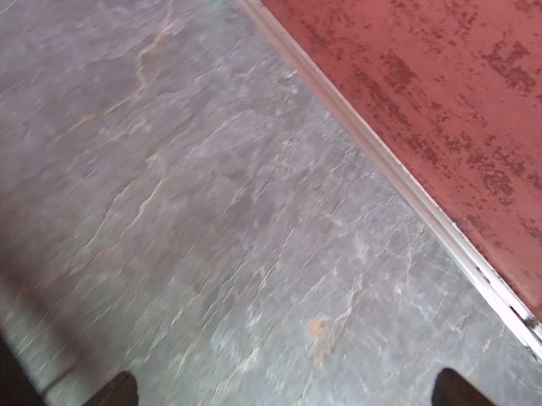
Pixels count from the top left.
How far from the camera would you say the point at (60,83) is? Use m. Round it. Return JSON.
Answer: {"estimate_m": 0.30}
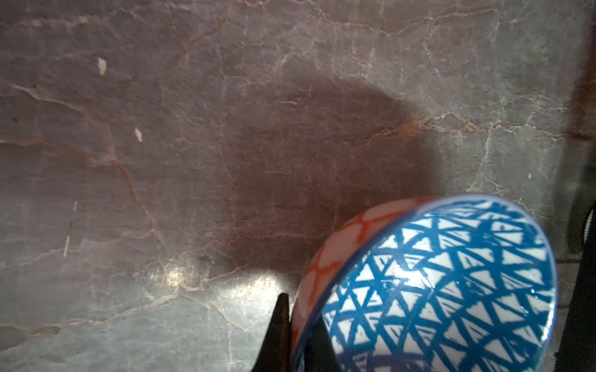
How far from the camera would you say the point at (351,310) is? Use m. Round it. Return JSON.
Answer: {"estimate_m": 0.12}
